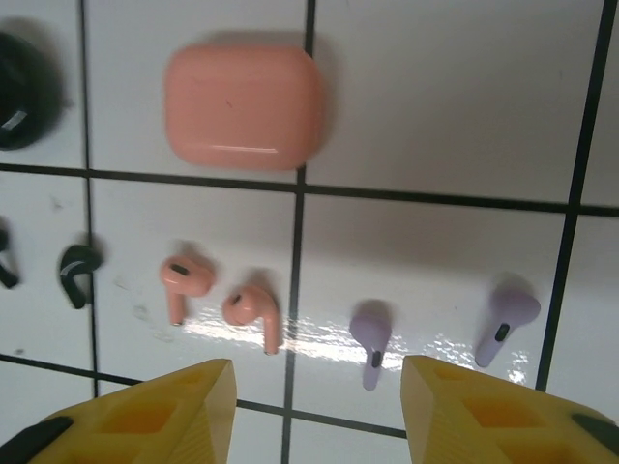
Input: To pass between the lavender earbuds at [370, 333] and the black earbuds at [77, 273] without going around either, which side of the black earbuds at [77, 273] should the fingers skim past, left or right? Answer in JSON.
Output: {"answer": "right"}
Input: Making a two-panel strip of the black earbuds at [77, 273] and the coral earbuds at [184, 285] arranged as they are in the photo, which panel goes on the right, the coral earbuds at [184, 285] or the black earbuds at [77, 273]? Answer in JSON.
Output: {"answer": "the coral earbuds"}
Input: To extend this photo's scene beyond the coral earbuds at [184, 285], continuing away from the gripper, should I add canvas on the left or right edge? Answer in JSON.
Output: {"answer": "left"}
